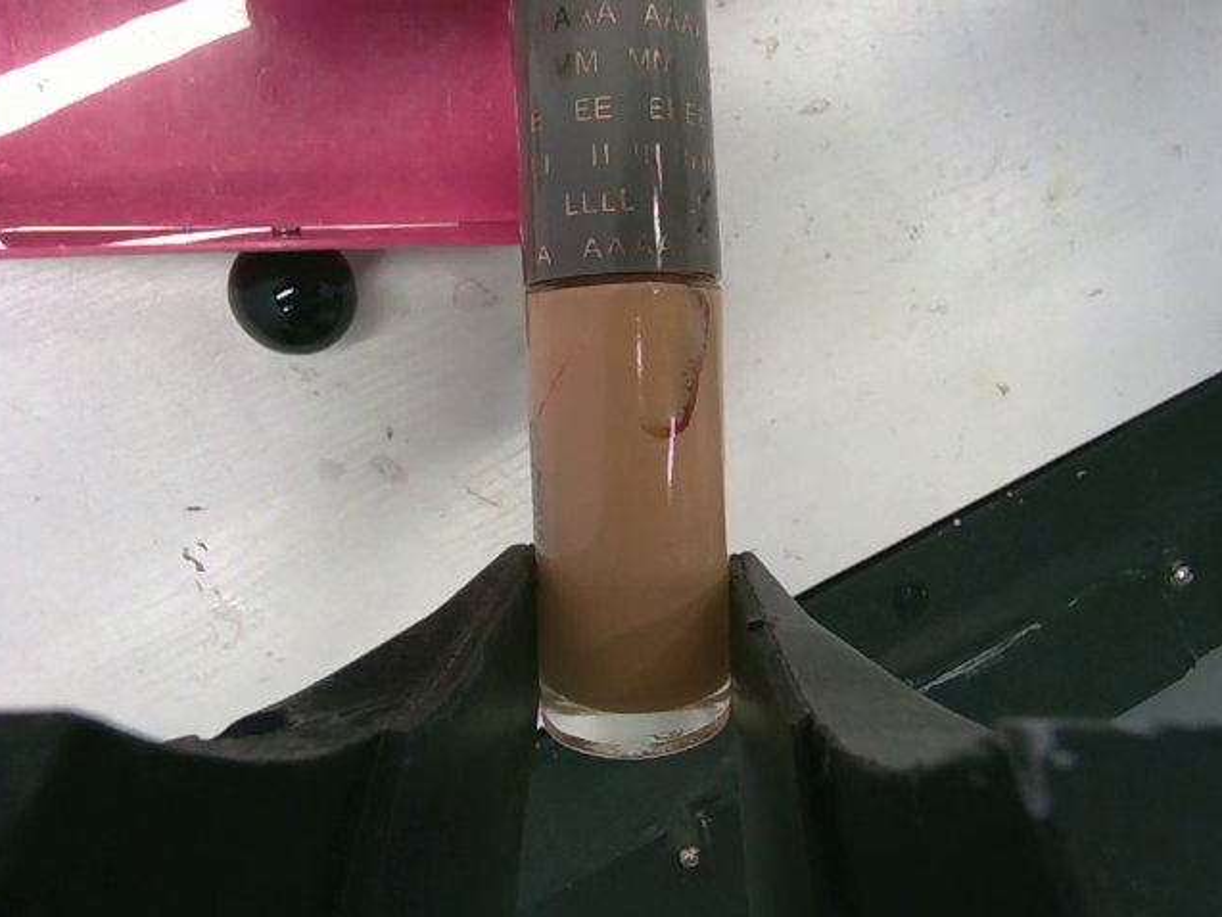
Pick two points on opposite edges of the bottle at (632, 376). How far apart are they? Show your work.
True size ≈ 2.8 cm
Edge pixels: (529, 381), (719, 373)
Size in pixels = √((719 - 529)² + (381 - 373)²) = 190 px
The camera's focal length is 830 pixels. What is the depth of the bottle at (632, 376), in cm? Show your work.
Distance = focal length · true size / size in pixels = 830 · 2.8 / 190 = 12.2 cm
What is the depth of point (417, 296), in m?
0.243
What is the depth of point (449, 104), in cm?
22.1
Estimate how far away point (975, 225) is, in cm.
28.7
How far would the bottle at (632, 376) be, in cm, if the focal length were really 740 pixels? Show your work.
Distance = focal length · true size / size in pixels = 740 · 2.8 / 190 = 10.9 cm
